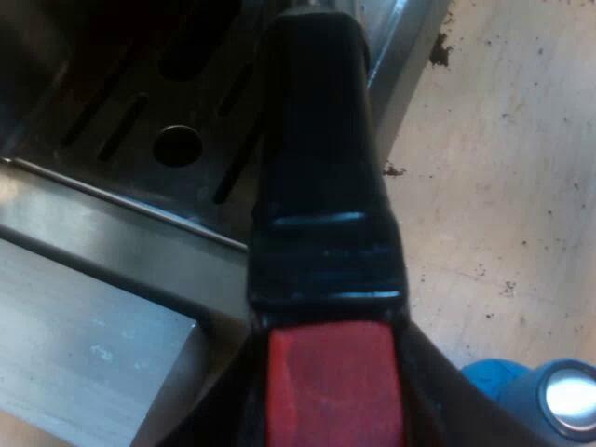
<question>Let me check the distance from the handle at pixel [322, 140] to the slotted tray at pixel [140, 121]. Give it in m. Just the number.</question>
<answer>0.136</answer>
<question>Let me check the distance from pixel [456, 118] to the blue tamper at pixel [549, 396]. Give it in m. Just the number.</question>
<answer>0.170</answer>
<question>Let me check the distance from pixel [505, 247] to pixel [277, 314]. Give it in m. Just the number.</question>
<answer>0.201</answer>
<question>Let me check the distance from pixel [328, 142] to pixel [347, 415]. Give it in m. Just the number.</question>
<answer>0.051</answer>
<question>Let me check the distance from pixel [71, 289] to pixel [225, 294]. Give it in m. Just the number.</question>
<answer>0.053</answer>
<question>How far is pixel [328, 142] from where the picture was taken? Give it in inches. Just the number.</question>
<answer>4.3</answer>
